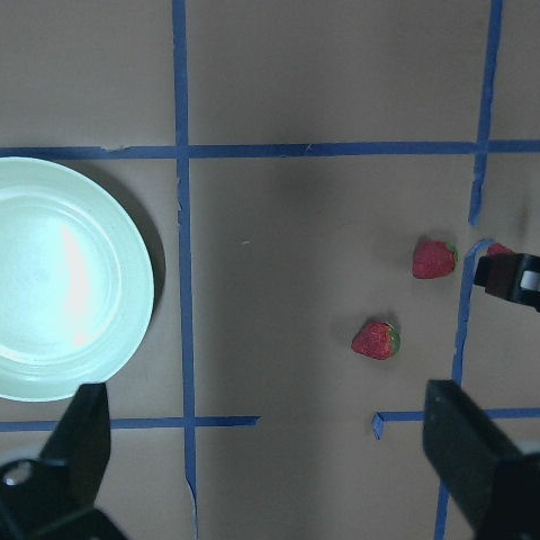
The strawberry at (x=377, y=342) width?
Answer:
34mm
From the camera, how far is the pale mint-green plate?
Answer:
435mm
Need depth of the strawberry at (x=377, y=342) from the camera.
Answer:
434mm
